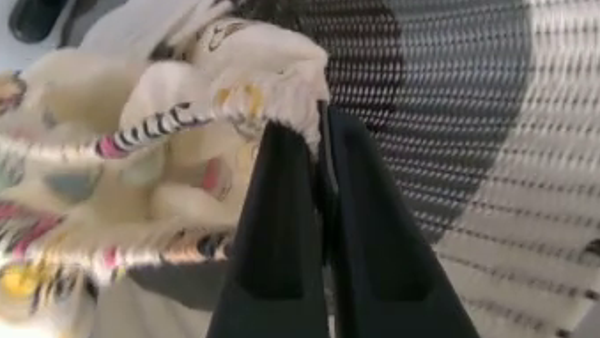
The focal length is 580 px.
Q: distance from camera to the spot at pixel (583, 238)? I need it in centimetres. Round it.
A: 43 centimetres or so.
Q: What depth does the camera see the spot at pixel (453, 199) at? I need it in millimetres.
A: I'd estimate 536 millimetres.
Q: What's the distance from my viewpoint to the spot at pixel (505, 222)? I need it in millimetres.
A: Roughly 485 millimetres.
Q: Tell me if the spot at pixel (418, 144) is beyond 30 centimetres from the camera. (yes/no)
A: yes
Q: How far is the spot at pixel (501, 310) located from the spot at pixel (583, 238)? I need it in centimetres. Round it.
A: Roughly 9 centimetres in a straight line.
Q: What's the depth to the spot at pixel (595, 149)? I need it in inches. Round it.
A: It's about 19 inches away.
